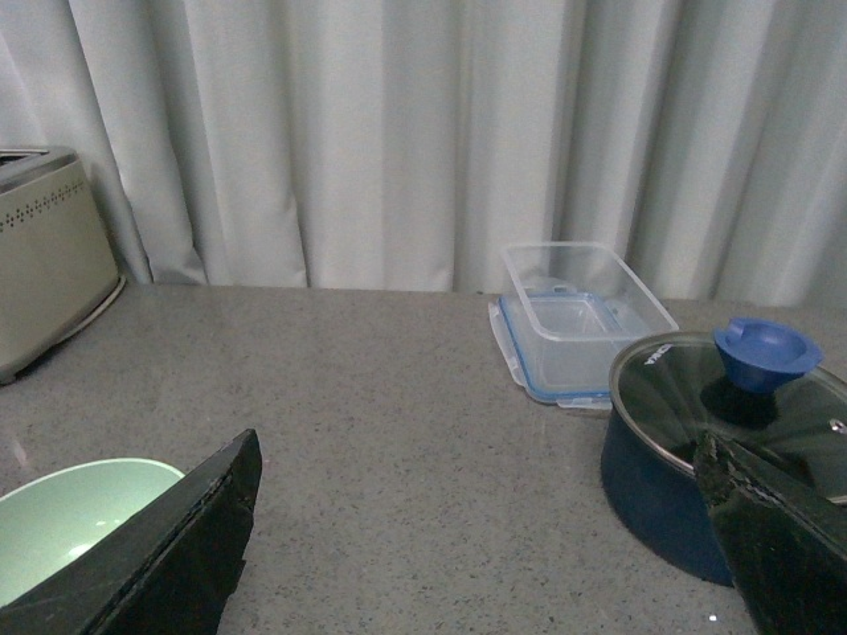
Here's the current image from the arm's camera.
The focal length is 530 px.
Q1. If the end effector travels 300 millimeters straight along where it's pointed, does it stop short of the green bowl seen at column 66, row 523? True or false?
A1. false

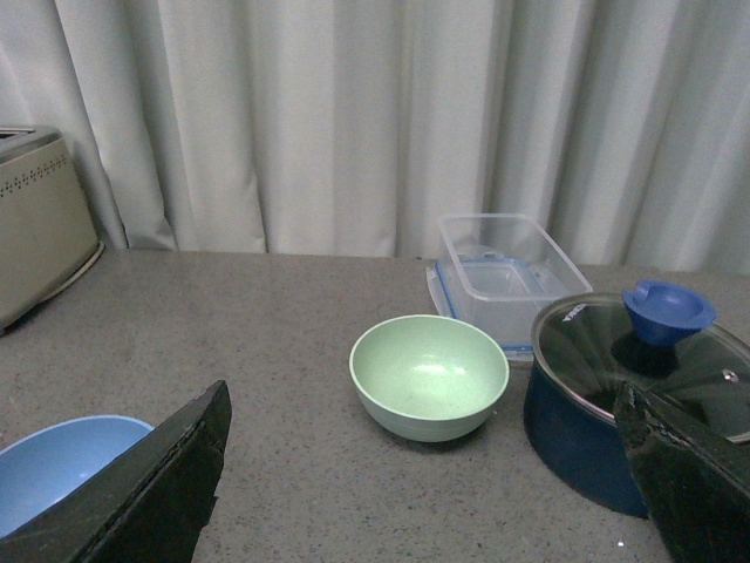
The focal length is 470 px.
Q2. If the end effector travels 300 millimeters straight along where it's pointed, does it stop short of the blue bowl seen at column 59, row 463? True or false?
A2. false

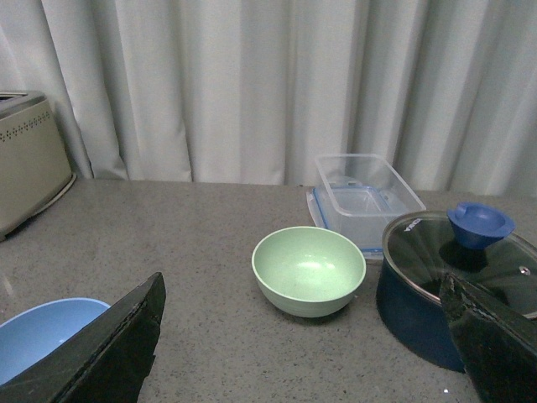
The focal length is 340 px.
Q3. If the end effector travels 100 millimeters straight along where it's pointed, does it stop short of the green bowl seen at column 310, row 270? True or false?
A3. true

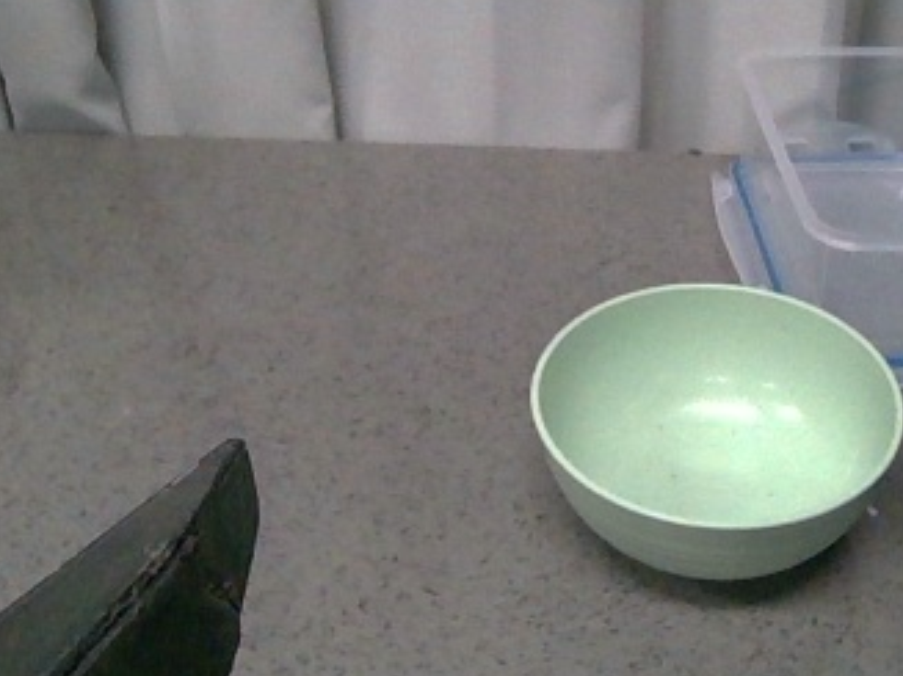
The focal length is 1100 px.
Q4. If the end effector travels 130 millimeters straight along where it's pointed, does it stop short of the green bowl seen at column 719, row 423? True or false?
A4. true

